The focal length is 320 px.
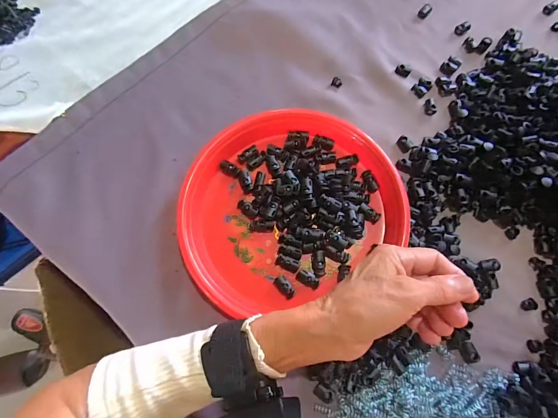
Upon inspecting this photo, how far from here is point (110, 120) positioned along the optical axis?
43.4 cm

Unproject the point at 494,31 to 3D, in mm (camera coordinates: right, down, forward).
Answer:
(315, -259, 461)

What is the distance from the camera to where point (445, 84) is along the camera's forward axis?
431 millimetres

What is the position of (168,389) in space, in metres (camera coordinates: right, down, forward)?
(-0.078, 0.127, 0.230)

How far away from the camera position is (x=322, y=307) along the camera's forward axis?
0.227m

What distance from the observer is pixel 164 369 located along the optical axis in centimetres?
23.3

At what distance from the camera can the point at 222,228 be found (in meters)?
0.387

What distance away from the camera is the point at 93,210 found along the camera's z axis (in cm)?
39.8

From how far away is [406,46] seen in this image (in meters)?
0.458

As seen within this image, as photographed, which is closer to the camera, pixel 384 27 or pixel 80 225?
pixel 80 225

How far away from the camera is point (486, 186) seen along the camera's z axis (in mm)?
375

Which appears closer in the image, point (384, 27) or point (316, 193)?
point (316, 193)

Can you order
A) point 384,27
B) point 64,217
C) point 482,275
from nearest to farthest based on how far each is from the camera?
1. point 482,275
2. point 64,217
3. point 384,27

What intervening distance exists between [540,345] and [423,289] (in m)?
0.237

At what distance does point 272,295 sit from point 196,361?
13.6 centimetres

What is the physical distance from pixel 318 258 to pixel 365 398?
0.148 meters

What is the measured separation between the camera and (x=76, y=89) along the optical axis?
0.455m

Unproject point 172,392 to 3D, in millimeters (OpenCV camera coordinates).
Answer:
(-75, 130, 230)

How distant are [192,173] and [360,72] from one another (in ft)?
0.877

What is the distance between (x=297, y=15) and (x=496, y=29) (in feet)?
0.956

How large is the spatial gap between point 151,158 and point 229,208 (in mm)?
124

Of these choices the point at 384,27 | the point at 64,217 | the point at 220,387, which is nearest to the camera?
the point at 220,387

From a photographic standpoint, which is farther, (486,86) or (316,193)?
(486,86)
